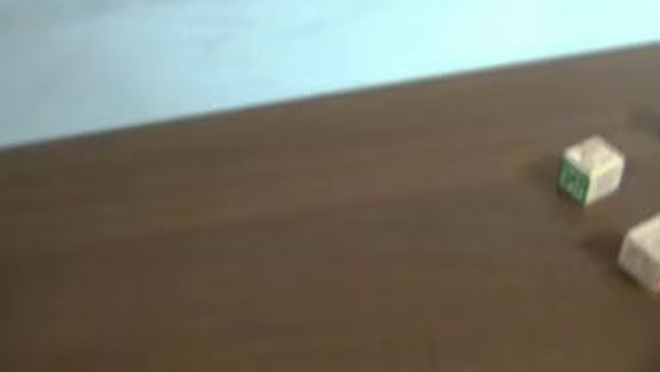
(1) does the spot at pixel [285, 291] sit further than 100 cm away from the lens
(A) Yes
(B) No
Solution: B
